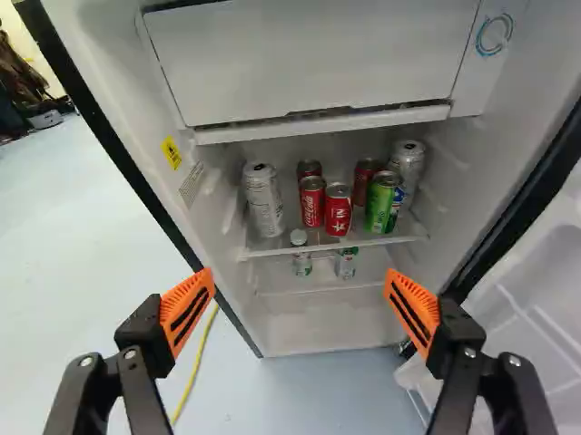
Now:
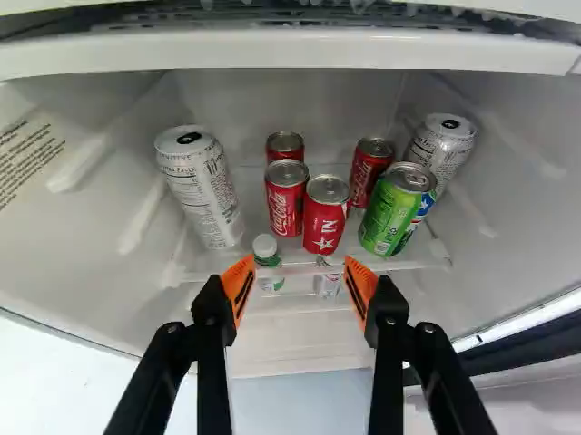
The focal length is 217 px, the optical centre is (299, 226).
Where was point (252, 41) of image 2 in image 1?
[301, 126]
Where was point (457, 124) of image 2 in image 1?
[414, 145]
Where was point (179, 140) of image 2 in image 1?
[254, 168]
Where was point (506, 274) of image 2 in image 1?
[455, 233]
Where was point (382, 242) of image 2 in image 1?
[377, 223]
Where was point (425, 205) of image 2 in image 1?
[397, 194]
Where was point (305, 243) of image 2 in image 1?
[327, 229]
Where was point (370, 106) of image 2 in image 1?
[366, 137]
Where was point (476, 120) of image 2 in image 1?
[424, 142]
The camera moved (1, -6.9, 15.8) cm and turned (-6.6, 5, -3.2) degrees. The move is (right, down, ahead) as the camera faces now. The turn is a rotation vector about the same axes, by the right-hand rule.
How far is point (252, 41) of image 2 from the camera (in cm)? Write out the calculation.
Match in image 1: (301, 126)
Lens distortion: small
Corrected for the turn = (301, 126) rotated by (6.6, -5, 3.2) degrees = (288, 93)
Shift in y = 93 − 41 = 52 px
Pixels from centre = 93 − 226 = -133 px
Depth = (focal length × move down − pixels from centre × move ahead) ÷ shift = (217 × (-6.9) − (-133) × 15.8) ÷ 52 = (-1497.3 − (-2101.4)) ÷ 52 = 604.1 ÷ 52 = 11.6 cm
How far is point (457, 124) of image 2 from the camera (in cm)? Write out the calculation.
Match in image 1: (414, 145)
Lens distortion: small
Corrected for the turn = (414, 145) rotated by (6.6, -5, 3.2) degrees = (401, 126)
Shift in x = 401 − 457 = -56 px
Pixels from centre = 401 − 299 = 102 px
Depth = (focal length × move right − pixels from centre × move ahead) ÷ shift = (217 × 1 − 102 × 15.8) ÷ (-56) = (217 − 1611.6) ÷ (-56) = -1394.6 ÷ (-56) = 24.9 cm
